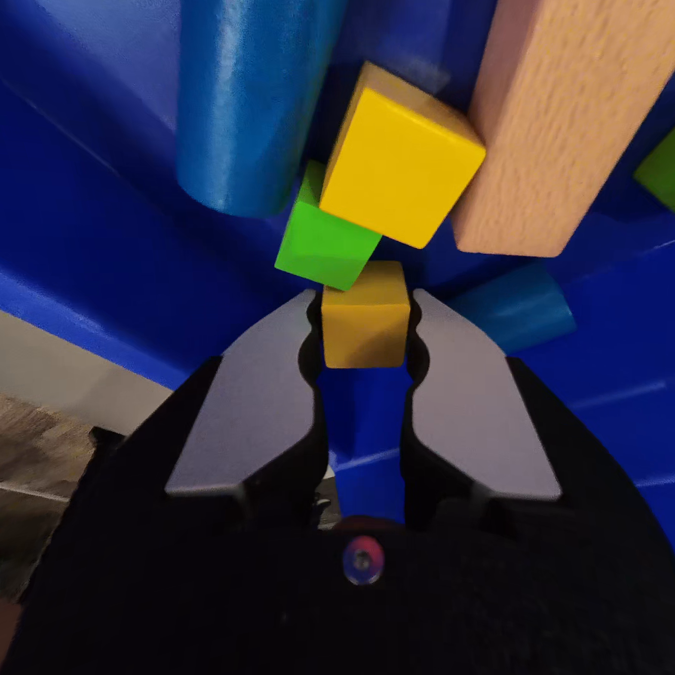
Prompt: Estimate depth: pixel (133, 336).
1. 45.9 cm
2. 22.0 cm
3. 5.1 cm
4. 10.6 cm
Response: 4

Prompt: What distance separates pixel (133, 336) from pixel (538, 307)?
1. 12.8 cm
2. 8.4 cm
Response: 1

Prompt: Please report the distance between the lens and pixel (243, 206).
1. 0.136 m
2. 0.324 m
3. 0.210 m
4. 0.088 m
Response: 4

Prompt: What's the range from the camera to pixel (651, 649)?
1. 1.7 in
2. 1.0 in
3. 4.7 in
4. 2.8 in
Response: 1

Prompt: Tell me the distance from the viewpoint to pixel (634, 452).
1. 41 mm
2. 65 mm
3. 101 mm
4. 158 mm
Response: 3

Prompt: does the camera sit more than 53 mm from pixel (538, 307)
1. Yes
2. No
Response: 1

